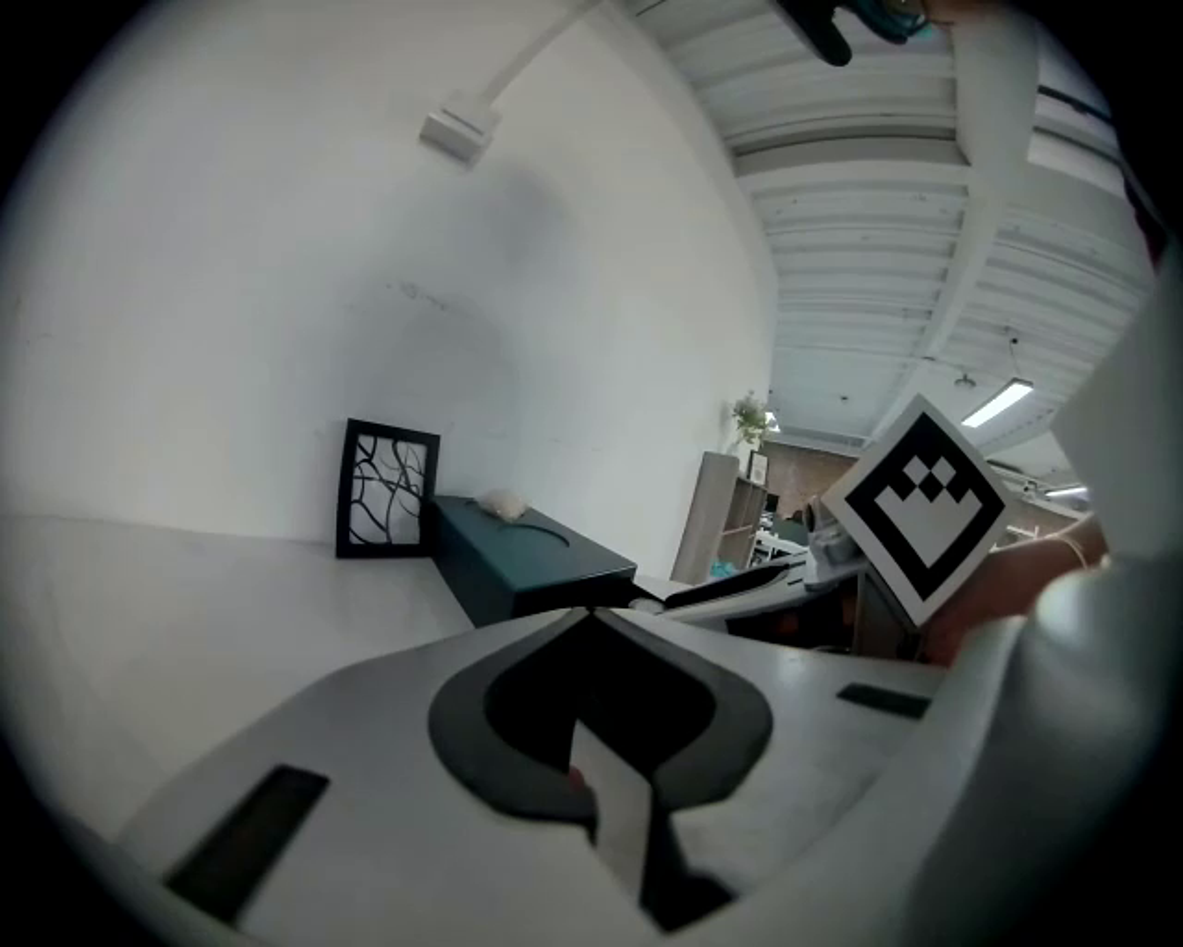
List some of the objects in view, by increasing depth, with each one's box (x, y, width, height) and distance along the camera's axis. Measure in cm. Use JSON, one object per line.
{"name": "dark teal box", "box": [423, 498, 213, 129], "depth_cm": 20.1}
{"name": "small picture frame", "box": [335, 420, 105, 139], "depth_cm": 28.2}
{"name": "grey cabinet", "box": [671, 451, 96, 133], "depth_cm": 87.9}
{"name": "green potted plant", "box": [730, 390, 41, 63], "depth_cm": 92.6}
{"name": "small picture frame", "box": [749, 451, 20, 35], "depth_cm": 145.3}

